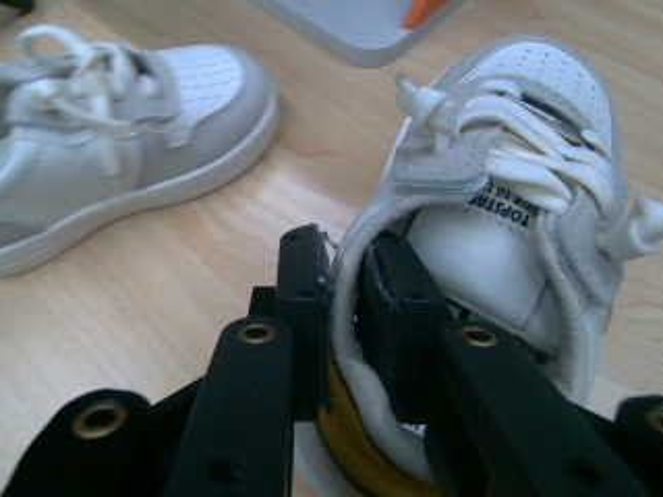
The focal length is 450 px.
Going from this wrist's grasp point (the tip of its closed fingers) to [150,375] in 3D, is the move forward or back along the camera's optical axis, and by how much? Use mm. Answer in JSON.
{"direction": "forward", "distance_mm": 65}

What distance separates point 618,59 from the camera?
10.28 inches

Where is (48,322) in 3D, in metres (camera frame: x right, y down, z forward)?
(-0.121, 0.032, 0.185)

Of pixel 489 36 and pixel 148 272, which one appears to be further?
pixel 489 36

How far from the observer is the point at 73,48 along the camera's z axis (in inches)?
6.33

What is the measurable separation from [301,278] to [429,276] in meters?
0.024

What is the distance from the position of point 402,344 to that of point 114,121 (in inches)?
5.50

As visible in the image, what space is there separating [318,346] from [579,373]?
0.172 feet

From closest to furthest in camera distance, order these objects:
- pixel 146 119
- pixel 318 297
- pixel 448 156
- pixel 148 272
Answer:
pixel 318 297 → pixel 448 156 → pixel 146 119 → pixel 148 272

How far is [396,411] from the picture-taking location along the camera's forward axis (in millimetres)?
80

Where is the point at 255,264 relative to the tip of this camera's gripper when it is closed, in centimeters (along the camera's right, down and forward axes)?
(-3.6, 0.1, 8.7)

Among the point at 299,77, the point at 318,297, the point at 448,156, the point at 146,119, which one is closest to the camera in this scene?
the point at 318,297

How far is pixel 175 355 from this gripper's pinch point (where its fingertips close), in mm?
102

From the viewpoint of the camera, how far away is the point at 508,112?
10.2cm

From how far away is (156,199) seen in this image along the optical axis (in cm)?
19.9

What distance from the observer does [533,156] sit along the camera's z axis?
0.327ft

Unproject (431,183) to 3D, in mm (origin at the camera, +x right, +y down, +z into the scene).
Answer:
(21, -14, 97)

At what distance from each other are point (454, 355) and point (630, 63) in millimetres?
270

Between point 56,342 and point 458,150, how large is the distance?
17.5 cm

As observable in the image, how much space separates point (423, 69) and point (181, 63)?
0.133 metres

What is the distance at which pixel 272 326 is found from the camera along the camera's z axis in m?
0.073

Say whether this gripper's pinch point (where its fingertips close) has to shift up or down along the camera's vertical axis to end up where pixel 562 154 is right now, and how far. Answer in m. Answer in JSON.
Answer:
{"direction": "up", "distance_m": 0.027}

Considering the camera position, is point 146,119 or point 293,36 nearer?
point 146,119

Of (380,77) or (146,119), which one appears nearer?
(146,119)

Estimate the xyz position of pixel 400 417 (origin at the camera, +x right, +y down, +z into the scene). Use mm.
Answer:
(12, 30, 80)

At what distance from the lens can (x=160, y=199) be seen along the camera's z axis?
0.659 feet

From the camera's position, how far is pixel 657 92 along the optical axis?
0.250 m
